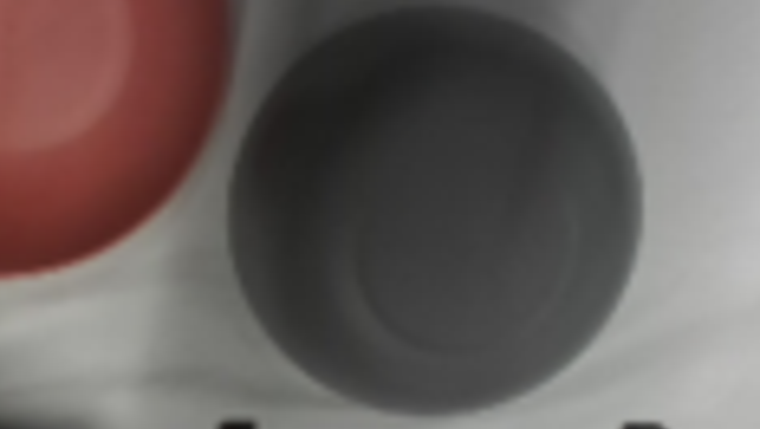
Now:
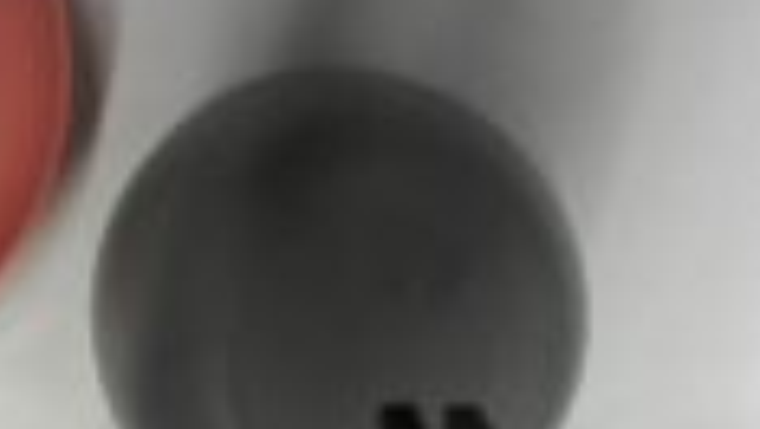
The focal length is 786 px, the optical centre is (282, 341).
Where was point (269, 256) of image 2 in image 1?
[388, 164]
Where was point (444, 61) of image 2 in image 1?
out of view
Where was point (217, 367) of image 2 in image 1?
[348, 253]
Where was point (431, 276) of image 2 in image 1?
[517, 173]
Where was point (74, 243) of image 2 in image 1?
[215, 163]
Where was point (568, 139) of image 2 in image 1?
[622, 60]
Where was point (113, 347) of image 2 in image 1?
[256, 247]
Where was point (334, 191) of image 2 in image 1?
[437, 109]
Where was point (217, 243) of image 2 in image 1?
[345, 156]
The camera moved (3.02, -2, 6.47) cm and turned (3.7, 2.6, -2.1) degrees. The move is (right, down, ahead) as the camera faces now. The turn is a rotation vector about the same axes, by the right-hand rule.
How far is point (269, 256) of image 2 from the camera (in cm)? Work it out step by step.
In image 1: (388, 164)
Lens distortion: small
Without the rotation = (388, 164) rotated by (-3.7, -2.6, 2.1) degrees = (356, 221)
Parallax in x = 356 − 269 = 87 px
Pixels from centre = 356 − 282 = 74 px
Depth = (focal length × move right − pixels from centre × move ahead) ÷ parallax = (786 × 3.02 − 74 × 6.47) ÷ 87 = (2373.72 − 478.78) ÷ 87 = 1894.94 ÷ 87 = 21.8 cm
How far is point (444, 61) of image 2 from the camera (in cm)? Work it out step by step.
In image 1: out of view, so can't triangulate
Depth by eye ≈ 26.8 cm
